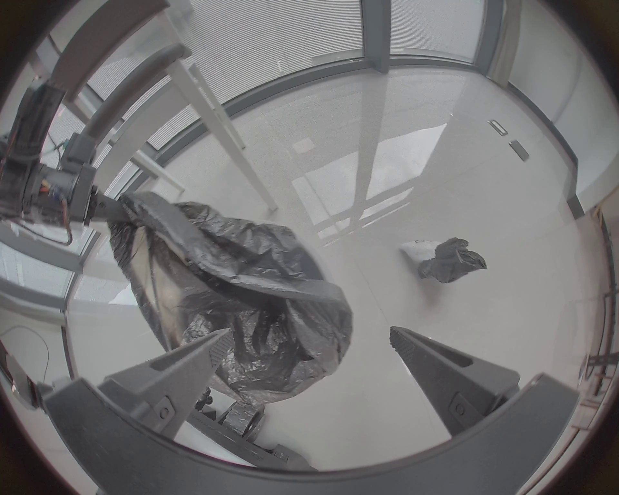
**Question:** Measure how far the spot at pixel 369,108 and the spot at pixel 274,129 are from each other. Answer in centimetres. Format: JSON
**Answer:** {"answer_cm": 42.7}

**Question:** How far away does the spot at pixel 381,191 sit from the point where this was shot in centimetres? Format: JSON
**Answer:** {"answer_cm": 45.2}

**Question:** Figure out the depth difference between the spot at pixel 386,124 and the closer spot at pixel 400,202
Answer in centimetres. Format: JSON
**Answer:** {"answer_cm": 9.5}

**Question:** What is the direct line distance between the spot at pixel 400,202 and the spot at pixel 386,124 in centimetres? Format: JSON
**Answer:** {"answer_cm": 37.1}

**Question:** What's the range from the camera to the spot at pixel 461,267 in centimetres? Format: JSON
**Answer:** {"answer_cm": 22.6}

